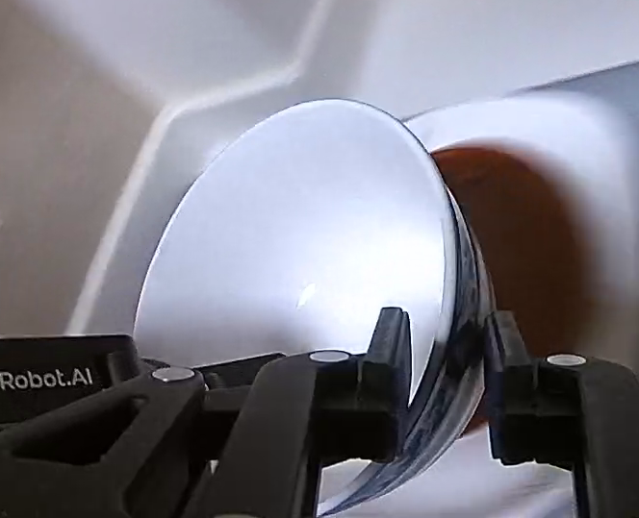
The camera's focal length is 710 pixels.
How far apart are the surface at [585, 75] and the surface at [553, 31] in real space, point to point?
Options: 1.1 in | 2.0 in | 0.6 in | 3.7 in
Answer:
2.0 in
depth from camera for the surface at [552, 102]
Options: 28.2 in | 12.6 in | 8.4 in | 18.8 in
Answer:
12.6 in
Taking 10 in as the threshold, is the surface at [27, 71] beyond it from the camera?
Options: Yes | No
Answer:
Yes
